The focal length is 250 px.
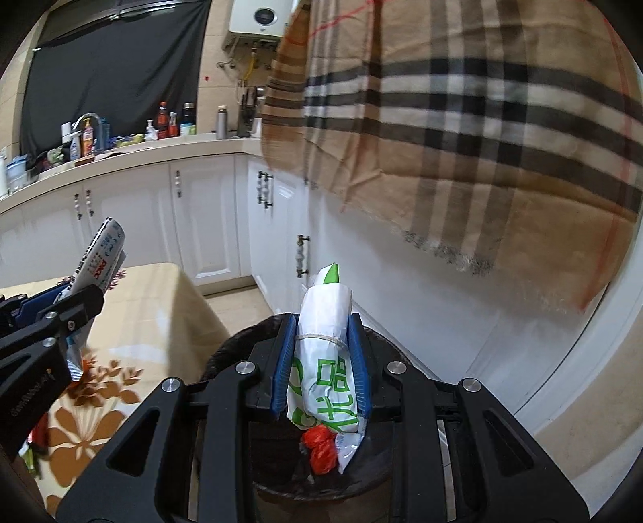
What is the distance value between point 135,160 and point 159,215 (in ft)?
0.902

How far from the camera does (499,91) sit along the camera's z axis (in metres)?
0.135

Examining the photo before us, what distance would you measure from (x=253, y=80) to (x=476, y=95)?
155.8 cm

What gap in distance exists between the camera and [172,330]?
0.227 metres

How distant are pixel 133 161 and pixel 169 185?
0.203 m

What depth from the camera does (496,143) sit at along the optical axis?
0.157 meters

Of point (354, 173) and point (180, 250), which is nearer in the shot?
point (354, 173)

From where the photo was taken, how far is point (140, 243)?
902 millimetres

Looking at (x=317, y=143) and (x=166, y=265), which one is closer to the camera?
(x=166, y=265)

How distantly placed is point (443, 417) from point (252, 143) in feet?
3.130

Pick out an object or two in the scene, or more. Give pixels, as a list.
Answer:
- crumpled orange-red wrapper (322, 447)
- thin band (322, 337)
- white scrap (348, 445)
- black plastic bag (378, 463)

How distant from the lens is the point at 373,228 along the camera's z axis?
1.313 feet

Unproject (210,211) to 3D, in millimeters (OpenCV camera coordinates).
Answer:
(-506, -219, 1027)

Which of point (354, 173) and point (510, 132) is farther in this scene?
point (354, 173)

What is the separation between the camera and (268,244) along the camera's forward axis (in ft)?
3.001

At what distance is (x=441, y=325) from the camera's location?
0.306 m

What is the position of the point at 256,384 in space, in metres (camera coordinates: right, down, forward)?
(-0.022, 0.041, 0.073)

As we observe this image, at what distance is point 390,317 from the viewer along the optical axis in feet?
1.301
